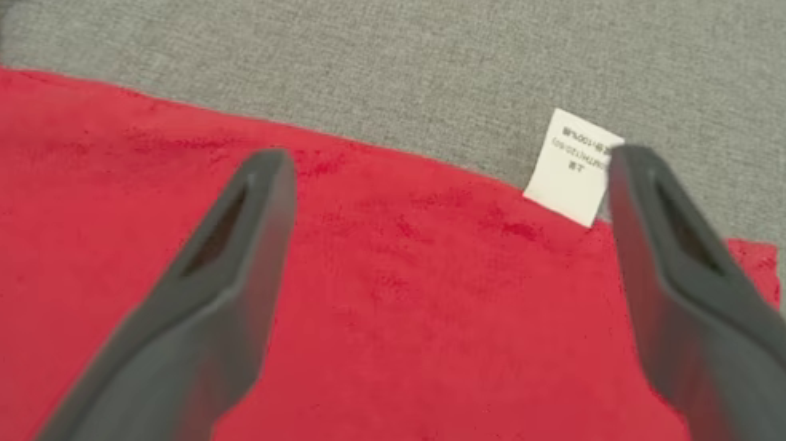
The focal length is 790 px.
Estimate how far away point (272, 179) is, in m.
0.10
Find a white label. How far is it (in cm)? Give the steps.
Pixel: (574, 165)
Opposite edges: (557, 212), (591, 123)
Apparent size = sqrt((591 - 557)^2 + (212 - 123)^2) = 95 px
Physical size ≈ 3.1 cm
Distance from the camera = focal length * physical size / apparent size = 790 * 3.1 / 95 = 25.8 cm
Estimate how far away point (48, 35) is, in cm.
27.9
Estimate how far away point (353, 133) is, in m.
0.27
